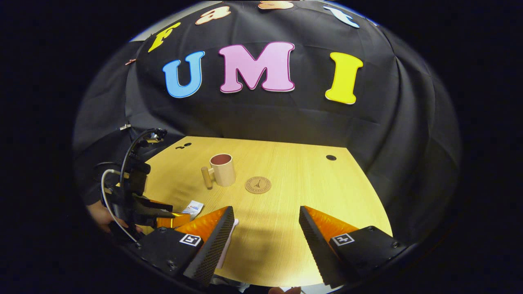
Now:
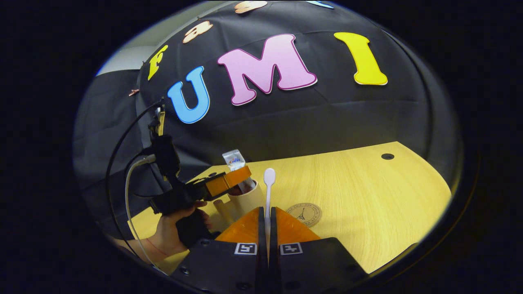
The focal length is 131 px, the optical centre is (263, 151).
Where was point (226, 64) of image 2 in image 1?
[225, 56]
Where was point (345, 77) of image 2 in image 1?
[318, 91]
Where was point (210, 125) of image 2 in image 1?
[194, 103]
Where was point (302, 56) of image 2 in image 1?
[291, 66]
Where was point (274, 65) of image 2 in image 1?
[265, 68]
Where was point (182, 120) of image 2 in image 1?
[170, 93]
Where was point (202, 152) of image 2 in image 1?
[181, 123]
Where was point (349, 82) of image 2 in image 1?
[320, 95]
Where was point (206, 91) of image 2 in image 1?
[200, 74]
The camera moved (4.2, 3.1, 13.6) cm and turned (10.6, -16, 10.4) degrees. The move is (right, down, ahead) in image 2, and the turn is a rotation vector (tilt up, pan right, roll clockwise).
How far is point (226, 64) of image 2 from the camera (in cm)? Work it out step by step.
In image 1: (225, 56)
Lens distortion: too large to triangulate
Depth: about 42.9 cm
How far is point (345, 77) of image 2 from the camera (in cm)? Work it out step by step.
In image 1: (318, 91)
Lens distortion: too large to triangulate
Depth: about 32.9 cm
